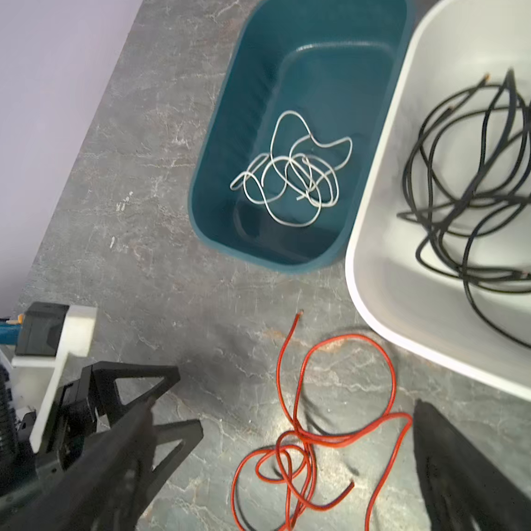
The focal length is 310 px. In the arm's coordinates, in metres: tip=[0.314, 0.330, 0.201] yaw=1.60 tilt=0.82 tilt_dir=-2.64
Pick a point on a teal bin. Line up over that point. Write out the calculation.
Teal bin: pixel (325, 35)
Spot straight below the gripper: (379, 357)
Offset right in the picture: about -0.027 m
Offset up in the picture: about 0.297 m
Picture right, in the arm's axes = (cos(yaw), sin(yaw)) = (cos(1.60), sin(1.60)) = (-0.029, 1.000)
Picture up, in the arm's axes = (-sin(yaw), cos(yaw)) = (-1.000, -0.029)
Move = offset right * picture right + offset up * picture up = -0.027 * (-0.029, 1.000) + 0.297 * (-1.000, -0.029) = (-0.296, -0.036) m
Target = tip + move = (0.314, 0.330) + (-0.296, -0.036) = (0.018, 0.294) m
Length of the move = sqrt((-0.296)^2 + (-0.036)^2) = 0.298 m
Already lined up (within 0.02 m)? 0.298 >= 0.02, so no
